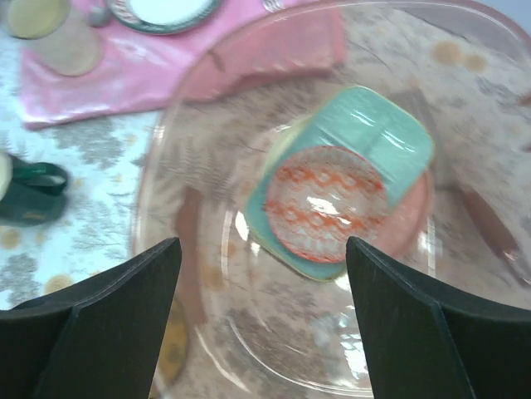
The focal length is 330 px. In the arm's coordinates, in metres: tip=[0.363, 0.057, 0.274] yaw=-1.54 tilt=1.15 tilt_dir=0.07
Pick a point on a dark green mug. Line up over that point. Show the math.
Dark green mug: at (34, 199)
Where the gripper would land: (282, 275)
Gap right in the picture ~ -0.286 m
Gap up in the picture ~ 0.084 m
Picture right, in the arm's axes = (cos(yaw), sin(yaw)) = (cos(-1.54), sin(-1.54)) = (0.031, -1.000)
Picture up, in the arm's axes = (-sin(yaw), cos(yaw)) = (1.000, 0.031)
Move = gap right * picture right + gap up * picture up = -0.286 * (0.031, -1.000) + 0.084 * (1.000, 0.031) = (0.075, 0.289) m
New position = tip + move = (0.363, 0.057) + (0.075, 0.289) = (0.438, 0.346) m
Length of the move = sqrt(0.075**2 + 0.289**2) = 0.299 m
Lined up to begin with (within 0.02 m)? 0.299 >= 0.02, so no
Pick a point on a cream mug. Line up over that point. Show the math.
Cream mug: at (52, 28)
Where the gripper would land: (282, 275)
Gap right in the picture ~ -0.283 m
Gap up in the picture ~ 0.299 m
Picture right, in the arm's axes = (cos(yaw), sin(yaw)) = (cos(-1.54), sin(-1.54)) = (0.031, -1.000)
Picture up, in the arm's axes = (-sin(yaw), cos(yaw)) = (1.000, 0.031)
Move = gap right * picture right + gap up * picture up = -0.283 * (0.031, -1.000) + 0.299 * (1.000, 0.031) = (0.290, 0.292) m
New position = tip + move = (0.363, 0.057) + (0.290, 0.292) = (0.653, 0.349) m
Length of the move = sqrt(0.290**2 + 0.292**2) = 0.412 m
Lined up to begin with (within 0.02 m)? 0.412 >= 0.02, so no
